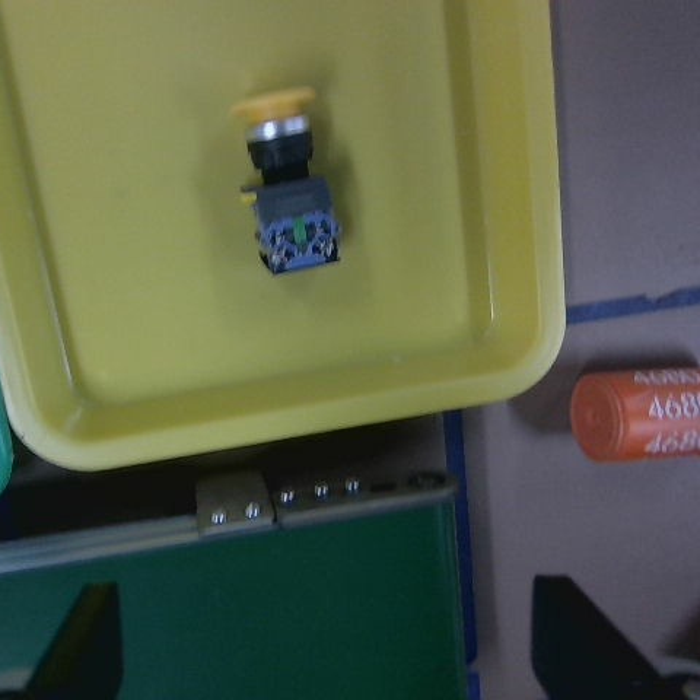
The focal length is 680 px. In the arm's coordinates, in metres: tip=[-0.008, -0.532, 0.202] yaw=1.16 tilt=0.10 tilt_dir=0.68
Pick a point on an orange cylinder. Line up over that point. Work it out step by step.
Orange cylinder: pixel (639, 414)
Where the gripper would land: (267, 421)
Offset right in the picture ≈ 0.175 m
Offset up in the picture ≈ -0.002 m
Picture right, in the arm's axes = (cos(yaw), sin(yaw)) = (cos(1.16), sin(1.16)) = (0.399, 0.917)
Picture up, in the arm's axes = (-sin(yaw), cos(yaw)) = (-0.917, 0.399)
Move = offset right × picture right + offset up × picture up = 0.175 × (0.399, 0.917) + (-0.002) × (-0.917, 0.399) = (0.072, 0.160) m
Goal = tip + move = (-0.008, -0.532) + (0.072, 0.160) = (0.064, -0.372) m
Distance to move = √(0.072² + 0.160²) = 0.175 m
Lined up already (within 0.02 m)? 0.175 ≥ 0.02, so no
